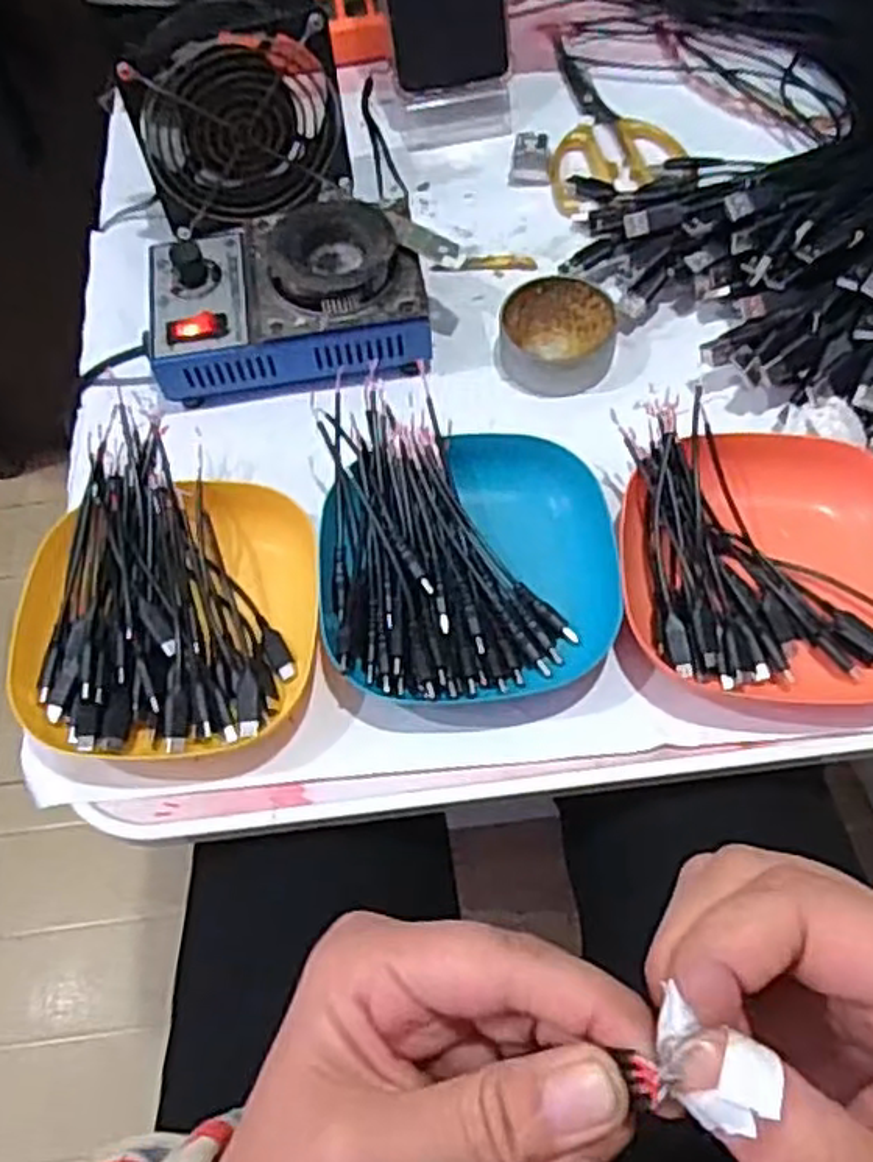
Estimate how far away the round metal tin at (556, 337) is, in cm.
52.0
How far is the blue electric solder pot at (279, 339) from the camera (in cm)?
51.3
